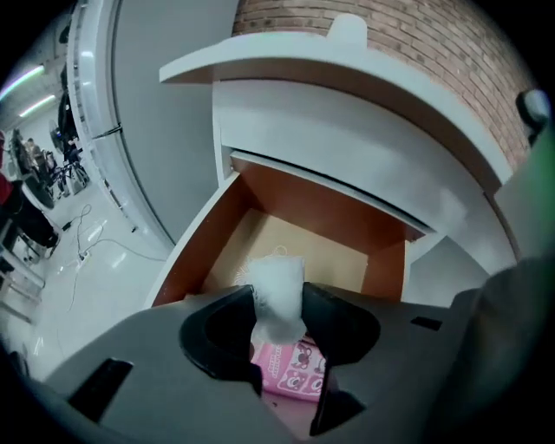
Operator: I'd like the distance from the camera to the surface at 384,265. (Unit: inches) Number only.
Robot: 6.3
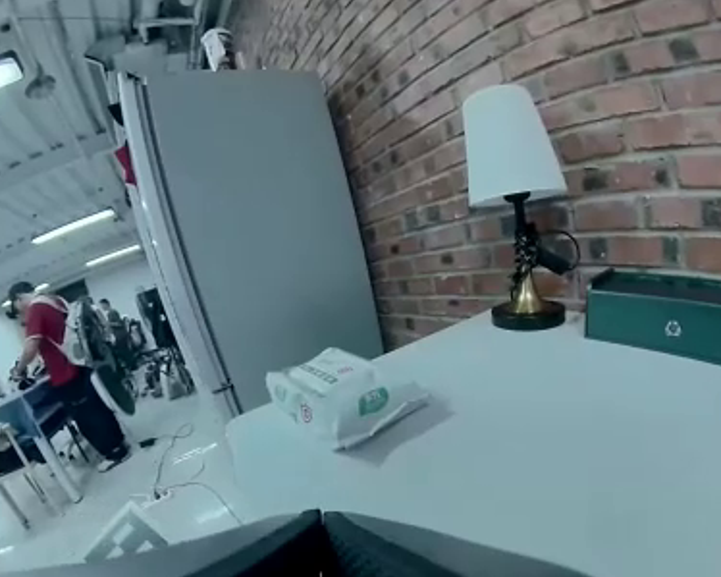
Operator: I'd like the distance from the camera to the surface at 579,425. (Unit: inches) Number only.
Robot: 8.5
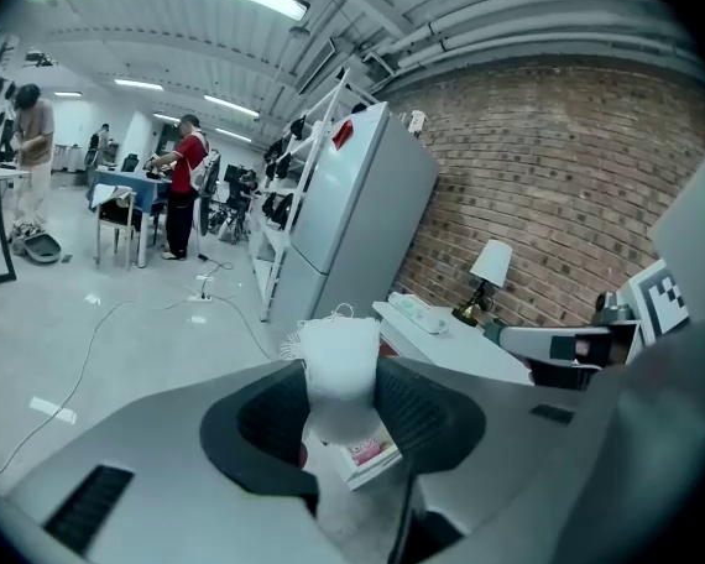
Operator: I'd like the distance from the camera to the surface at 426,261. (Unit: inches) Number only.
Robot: 44.5
